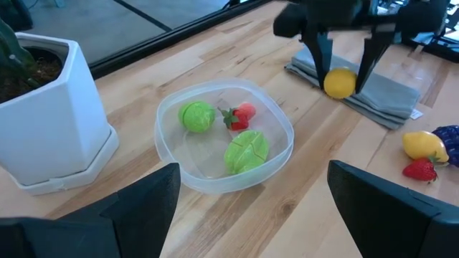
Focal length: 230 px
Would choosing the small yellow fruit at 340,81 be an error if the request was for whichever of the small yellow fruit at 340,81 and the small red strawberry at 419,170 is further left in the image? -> no
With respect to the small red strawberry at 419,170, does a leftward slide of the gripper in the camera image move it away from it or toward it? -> away from it
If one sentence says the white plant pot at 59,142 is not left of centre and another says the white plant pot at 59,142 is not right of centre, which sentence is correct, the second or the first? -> the second
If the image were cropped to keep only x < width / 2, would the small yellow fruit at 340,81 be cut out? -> yes
